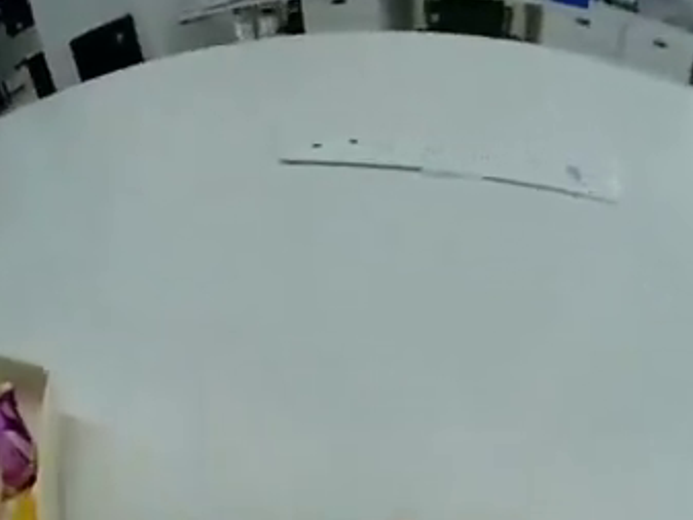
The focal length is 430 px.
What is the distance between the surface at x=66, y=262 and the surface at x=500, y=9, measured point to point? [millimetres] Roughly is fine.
3019 mm

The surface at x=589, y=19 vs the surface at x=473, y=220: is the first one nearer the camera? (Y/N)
N

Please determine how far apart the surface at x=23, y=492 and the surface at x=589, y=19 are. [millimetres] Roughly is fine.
2318 mm

